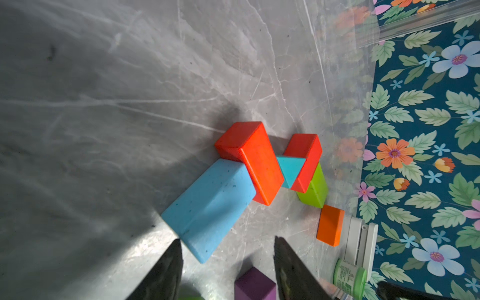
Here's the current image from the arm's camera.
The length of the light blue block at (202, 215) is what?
About 5.5 centimetres.

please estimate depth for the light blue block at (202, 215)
About 9.6 centimetres.

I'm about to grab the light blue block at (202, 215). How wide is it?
About 3.7 centimetres.

